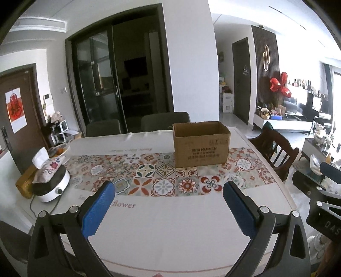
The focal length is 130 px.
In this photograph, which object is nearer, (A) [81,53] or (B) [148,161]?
(B) [148,161]

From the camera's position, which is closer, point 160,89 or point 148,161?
point 148,161

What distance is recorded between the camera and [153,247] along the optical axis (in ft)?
0.898

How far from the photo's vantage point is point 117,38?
50.65 inches

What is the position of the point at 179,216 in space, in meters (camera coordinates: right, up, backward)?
(0.032, -0.220, -0.361)

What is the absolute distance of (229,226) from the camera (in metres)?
0.298

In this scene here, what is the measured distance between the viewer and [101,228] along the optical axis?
12.62 inches

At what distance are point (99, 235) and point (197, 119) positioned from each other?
163.0 cm

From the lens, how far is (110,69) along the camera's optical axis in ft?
4.815

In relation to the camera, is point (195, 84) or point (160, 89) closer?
point (195, 84)

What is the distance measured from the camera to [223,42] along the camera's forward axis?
2.848 meters

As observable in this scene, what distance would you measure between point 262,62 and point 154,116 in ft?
8.293

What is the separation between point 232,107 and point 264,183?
11.905ft

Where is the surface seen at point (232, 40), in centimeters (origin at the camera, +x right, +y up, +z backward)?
(171.7, 281.0, -237.5)

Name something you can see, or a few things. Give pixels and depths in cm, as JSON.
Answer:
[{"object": "patterned cloth", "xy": [149, 177], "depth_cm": 53.5}, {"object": "cardboard box", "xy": [201, 145], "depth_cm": 50.1}, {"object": "tabletop", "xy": [171, 223], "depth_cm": 34.1}]

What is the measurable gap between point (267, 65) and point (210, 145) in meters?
2.673

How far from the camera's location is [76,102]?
5.332 feet

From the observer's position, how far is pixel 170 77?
1.422 metres
